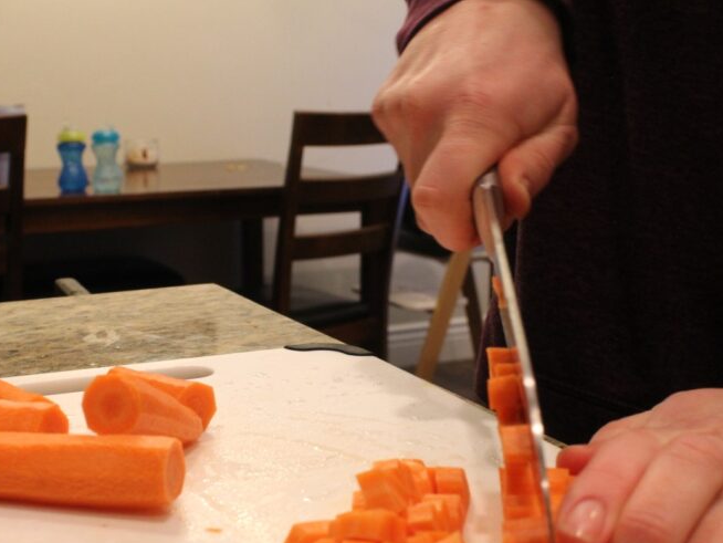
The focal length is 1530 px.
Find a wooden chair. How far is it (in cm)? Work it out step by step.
Position in the image: (343, 241)
Edge pixels: (328, 112), (352, 343)
Span in the image = sqrt((352 - 328)^2 + (343 - 112)^2) = 232 px
Real span: about 50.0 cm
Distance = focal length * real span / span in the image = 1530 * 50.0 / 232 = 329.7 cm
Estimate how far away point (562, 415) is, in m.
1.542
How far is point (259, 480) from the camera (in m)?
1.302
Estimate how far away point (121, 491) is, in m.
1.222
